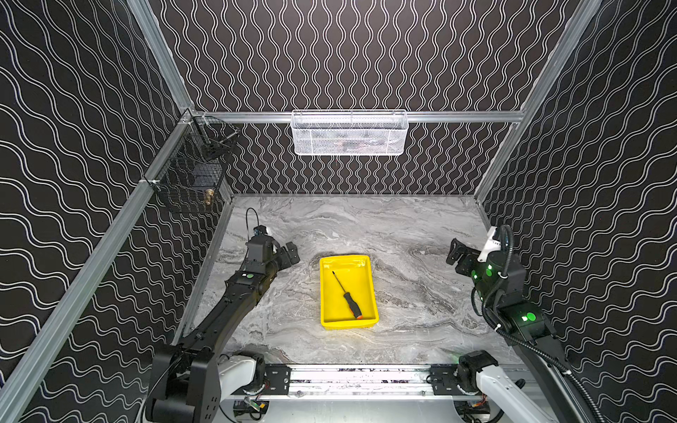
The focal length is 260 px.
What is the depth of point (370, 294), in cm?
85.9
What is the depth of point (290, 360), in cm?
79.9
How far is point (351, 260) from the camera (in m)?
0.978
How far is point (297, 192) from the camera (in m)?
1.267
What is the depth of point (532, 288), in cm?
92.0
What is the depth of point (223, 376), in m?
0.515
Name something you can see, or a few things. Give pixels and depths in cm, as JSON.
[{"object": "black orange screwdriver", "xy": [353, 307], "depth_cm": 87.6}, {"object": "aluminium corner frame post", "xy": [503, 156], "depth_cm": 106.7}, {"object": "aluminium linear base rail", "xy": [306, 382], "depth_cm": 76.8}, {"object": "yellow plastic bin", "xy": [354, 274], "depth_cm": 96.5}]
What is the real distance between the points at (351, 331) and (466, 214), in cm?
72.1
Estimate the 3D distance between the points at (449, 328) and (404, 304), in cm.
15.5
